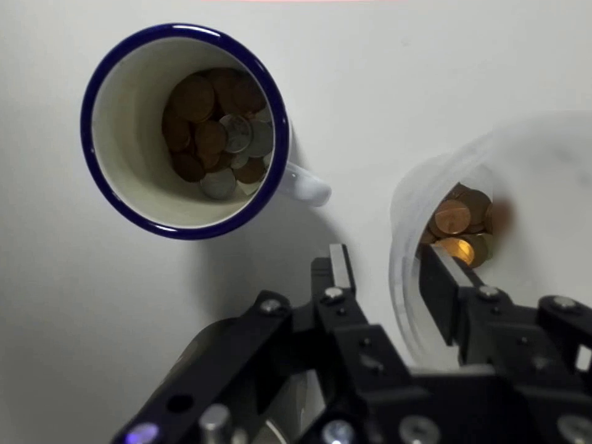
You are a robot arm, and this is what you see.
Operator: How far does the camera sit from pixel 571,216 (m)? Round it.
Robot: Roughly 0.27 m.
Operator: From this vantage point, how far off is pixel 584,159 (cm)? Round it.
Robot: Roughly 26 cm.
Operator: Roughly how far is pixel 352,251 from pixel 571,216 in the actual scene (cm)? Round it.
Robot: Roughly 13 cm.
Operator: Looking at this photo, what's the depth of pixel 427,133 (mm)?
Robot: Roughly 265 mm.
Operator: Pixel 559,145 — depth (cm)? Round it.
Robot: Roughly 26 cm.
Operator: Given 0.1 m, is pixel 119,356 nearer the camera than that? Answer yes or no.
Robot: No.
